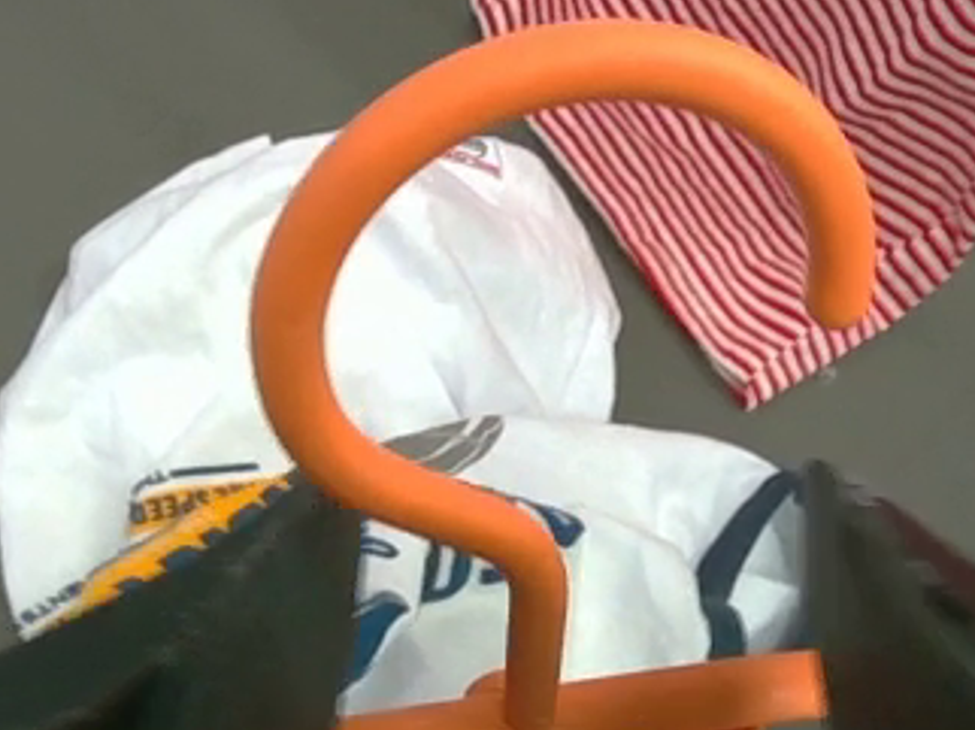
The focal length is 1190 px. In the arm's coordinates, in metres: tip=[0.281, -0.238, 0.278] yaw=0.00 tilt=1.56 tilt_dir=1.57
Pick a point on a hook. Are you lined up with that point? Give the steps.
Hook: pixel (516, 74)
Where the gripper would land if lowered vertically: (577, 493)
Gap right in the image ≈ -0.021 m
Gap up in the image ≈ -0.006 m (measured parallel to the ground, though from here the point appears above the landing spot)
Image right, in the arm's axes = (cos(yaw), sin(yaw)) = (cos(0.00), sin(0.00)) = (1.000, 0.000)
Image up, in the arm's axes = (-sin(yaw), cos(yaw)) = (0.000, 1.000)
Move = gap right · image right + gap up · image up = -0.021 · (1.000, 0.000) + (-0.006) · (0.000, 1.000) = (-0.021, -0.006) m
Goal = tip + move = (0.281, -0.238) + (-0.021, -0.006) = (0.260, -0.244) m
Length of the move = √((-0.021)² + (-0.006)²) = 0.022 m
Lined up (within 0.02 m)? 0.022 ≥ 0.02, so no
